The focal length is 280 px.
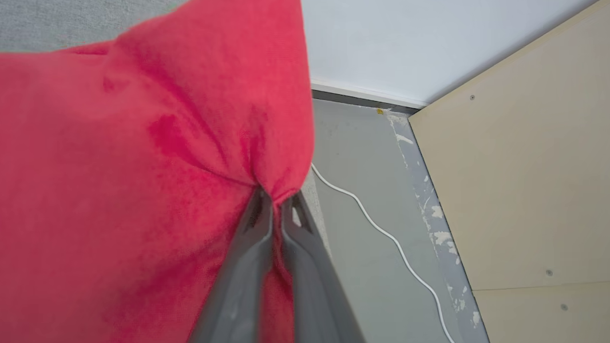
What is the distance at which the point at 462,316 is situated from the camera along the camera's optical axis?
0.75 metres

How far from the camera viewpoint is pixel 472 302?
0.79 metres

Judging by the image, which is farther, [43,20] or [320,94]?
[320,94]

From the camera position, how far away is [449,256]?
819 millimetres

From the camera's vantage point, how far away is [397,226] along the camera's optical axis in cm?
76.3

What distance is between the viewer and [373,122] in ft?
2.94

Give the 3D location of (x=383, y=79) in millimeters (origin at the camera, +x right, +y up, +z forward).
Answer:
(202, 238, 751)

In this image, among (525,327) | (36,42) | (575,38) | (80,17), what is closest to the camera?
(36,42)

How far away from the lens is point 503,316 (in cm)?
73.1

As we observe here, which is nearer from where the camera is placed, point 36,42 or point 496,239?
point 36,42

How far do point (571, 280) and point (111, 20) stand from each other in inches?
35.26

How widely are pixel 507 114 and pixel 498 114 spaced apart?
0.02 metres

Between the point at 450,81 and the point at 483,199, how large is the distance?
33.4cm

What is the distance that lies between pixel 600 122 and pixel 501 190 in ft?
0.77

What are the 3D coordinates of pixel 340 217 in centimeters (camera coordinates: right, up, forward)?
(8.5, -11.0, 67.8)

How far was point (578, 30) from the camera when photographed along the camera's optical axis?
58.8 centimetres

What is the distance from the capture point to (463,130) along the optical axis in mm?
816
